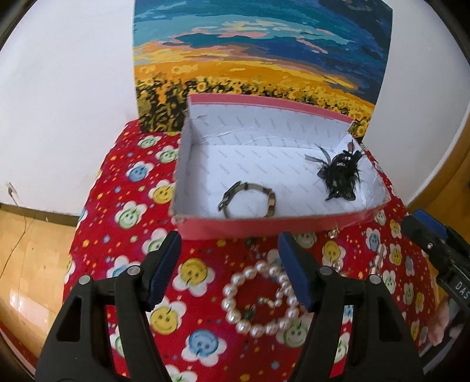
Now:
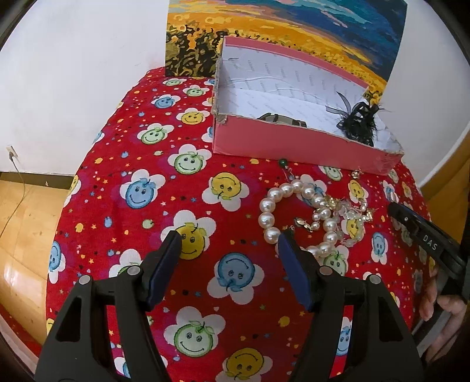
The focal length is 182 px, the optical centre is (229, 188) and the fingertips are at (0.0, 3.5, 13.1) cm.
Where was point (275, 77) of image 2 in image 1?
[249, 129]
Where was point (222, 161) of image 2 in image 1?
[190, 247]
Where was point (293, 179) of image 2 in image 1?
[259, 259]
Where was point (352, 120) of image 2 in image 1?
[332, 172]
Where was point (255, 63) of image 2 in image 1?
[225, 117]
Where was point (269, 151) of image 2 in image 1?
[233, 235]
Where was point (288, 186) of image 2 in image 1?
[250, 269]
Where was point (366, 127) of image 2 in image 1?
[347, 181]
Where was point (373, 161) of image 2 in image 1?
[353, 218]
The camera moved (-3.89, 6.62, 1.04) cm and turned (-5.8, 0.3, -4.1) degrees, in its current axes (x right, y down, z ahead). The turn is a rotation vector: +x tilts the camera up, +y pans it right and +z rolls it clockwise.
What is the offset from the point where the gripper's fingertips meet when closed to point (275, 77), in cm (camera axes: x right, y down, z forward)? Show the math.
Same point in image 1: (249, 129)
Lens distortion: too large to triangulate
Depth by eye ~ 25.8 cm
Right of the camera ~ 7.8 cm
Down from the camera ~ -18.6 cm
From the fingertips = (right, down, depth) - fingertips = (7.8, -18.6, 25.8) - (0.0, 3.5, 13.1) = (7.8, -22.1, 12.7) cm
If I closed now, would that point be between the fingertips? no
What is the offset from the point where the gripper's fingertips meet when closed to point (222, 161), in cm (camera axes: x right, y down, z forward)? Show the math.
Same point in image 1: (190, 247)
Lens distortion: small
Without the rotation = (190, 247) rotated by (5.8, -0.3, 4.1) degrees = (187, 224)
Parallax in y = 224 - 161 = 63 px
Pixels from centre = 224 - 188 = 36 px
Depth = (focal length * move down - pixels from centre * move ahead) / parallax = (182 * 6.62 - 36 * 1.04) / 63 = (1204.84 - 37.44) / 63 = 1167.4 / 63 = 18.5 cm
Right of the camera = (x - centre x) * depth / focal length = (222 - 229) * 18.5 / 182 = -0.7 cm
Down from the camera = (y - centre y) * depth / focal length = (161 - 188) * 18.5 / 182 = -2.7 cm
From the fingertips = (right, down, depth) - fingertips = (-0.7, -2.7, 18.5) - (0.0, 3.5, 13.1) = (-0.7, -6.2, 5.4) cm
If I closed now, would that point be between the fingertips? no
